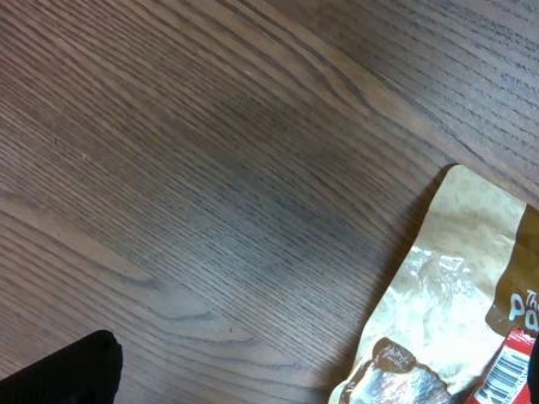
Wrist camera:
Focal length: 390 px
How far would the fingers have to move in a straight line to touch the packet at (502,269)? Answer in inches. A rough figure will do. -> 5
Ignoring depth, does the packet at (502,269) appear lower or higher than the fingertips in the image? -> higher
